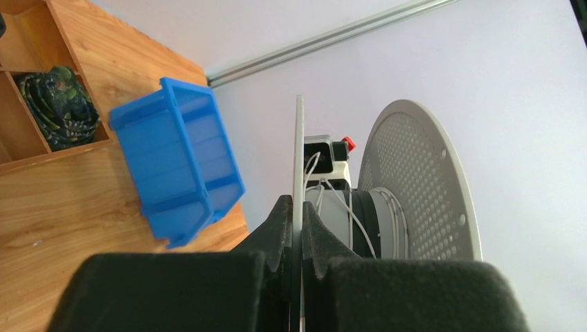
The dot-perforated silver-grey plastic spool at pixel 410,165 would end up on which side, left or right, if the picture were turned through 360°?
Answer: Right
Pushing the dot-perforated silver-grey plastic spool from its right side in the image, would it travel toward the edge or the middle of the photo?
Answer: The middle
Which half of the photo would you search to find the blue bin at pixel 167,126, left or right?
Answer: Left
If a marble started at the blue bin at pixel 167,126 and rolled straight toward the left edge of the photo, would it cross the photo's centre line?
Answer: No
